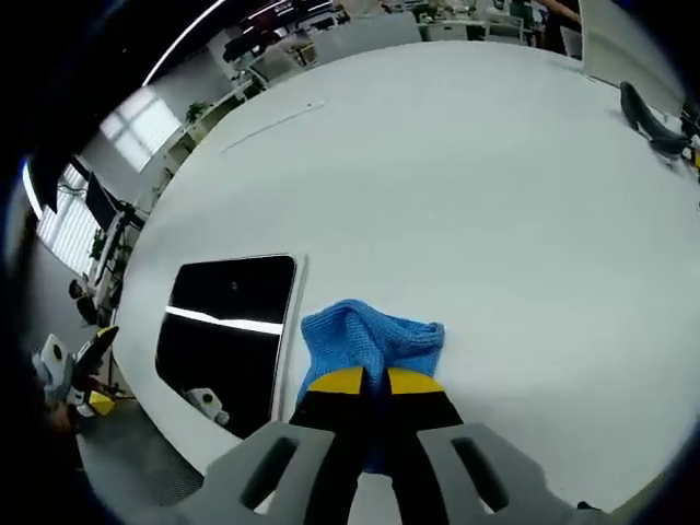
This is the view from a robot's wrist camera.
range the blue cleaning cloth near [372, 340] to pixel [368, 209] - 11.4 cm
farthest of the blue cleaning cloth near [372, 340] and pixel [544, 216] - pixel [544, 216]
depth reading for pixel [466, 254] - 14.3 cm
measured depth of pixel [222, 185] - 32.4 cm
